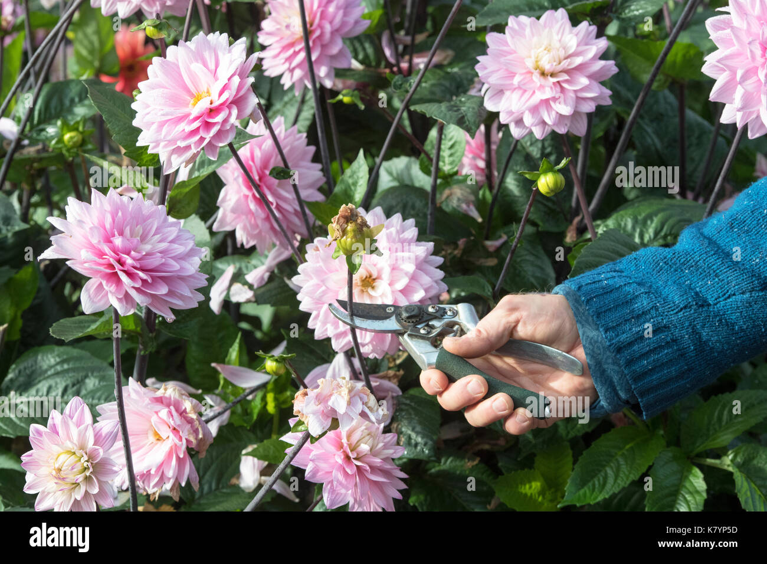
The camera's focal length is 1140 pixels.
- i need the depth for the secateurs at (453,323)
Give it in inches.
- 36.0 in
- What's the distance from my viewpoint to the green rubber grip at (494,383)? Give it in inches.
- 35.8 in
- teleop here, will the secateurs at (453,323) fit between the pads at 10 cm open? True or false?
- true
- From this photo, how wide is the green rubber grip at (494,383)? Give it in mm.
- 16 mm
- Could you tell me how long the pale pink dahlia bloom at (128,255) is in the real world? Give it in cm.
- 12.6 cm
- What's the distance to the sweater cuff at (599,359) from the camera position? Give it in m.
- 0.920 m
